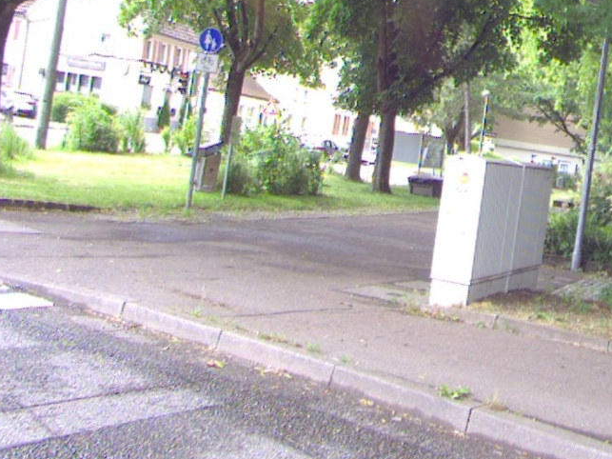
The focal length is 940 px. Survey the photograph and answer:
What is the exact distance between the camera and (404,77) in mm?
27535

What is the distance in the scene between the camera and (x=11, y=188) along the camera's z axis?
15.5 m

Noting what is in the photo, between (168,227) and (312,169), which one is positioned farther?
(312,169)

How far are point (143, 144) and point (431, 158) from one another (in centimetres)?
1001

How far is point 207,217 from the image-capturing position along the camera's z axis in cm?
1586

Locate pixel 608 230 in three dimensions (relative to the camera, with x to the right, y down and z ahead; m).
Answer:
(4.84, 0.07, 14.62)

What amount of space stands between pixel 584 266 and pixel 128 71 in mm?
51069

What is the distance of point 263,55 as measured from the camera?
107 ft

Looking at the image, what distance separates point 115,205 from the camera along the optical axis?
15295 millimetres

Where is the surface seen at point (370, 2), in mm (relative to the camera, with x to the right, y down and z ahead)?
(1848, -6276, 27007)

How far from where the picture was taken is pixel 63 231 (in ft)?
38.5

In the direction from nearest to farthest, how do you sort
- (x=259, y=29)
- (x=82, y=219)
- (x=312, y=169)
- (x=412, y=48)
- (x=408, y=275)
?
(x=408, y=275), (x=82, y=219), (x=312, y=169), (x=412, y=48), (x=259, y=29)

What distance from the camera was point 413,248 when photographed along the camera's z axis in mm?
14404

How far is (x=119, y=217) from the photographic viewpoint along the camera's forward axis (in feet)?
47.1

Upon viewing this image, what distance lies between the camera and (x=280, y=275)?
9.96 m

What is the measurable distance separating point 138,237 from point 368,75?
16646 mm

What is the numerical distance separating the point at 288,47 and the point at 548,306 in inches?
992

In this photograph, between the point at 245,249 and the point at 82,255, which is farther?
the point at 245,249

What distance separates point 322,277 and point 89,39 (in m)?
55.3

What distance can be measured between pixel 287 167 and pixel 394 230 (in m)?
5.88

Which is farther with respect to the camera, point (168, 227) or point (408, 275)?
point (168, 227)

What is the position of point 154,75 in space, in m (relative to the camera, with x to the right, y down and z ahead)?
(-9.37, -9.62, 63.82)

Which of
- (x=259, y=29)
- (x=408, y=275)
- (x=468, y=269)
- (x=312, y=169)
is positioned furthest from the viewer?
(x=259, y=29)
